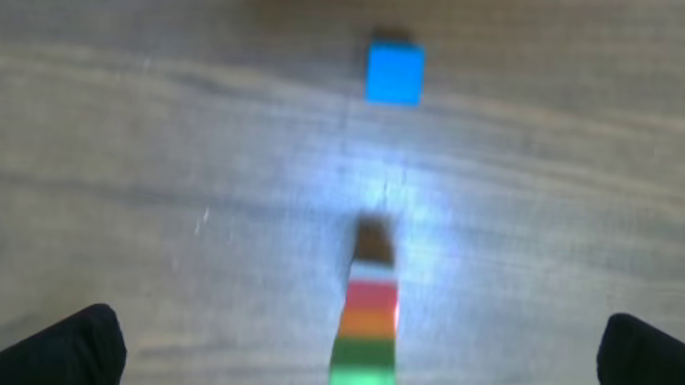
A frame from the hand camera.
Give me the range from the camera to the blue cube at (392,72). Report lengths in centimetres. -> 24.0 cm
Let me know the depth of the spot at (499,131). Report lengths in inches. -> 10.6 in
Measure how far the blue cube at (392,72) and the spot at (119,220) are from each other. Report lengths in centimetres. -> 18.3 cm
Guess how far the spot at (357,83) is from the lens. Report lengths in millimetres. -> 269 mm
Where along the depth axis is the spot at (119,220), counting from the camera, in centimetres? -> 30.1 cm
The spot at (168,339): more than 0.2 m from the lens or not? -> yes
